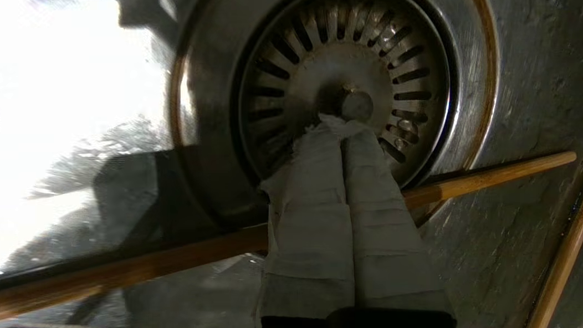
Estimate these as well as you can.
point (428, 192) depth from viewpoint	141 mm.
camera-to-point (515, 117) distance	150 mm.
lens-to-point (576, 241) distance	182 mm.
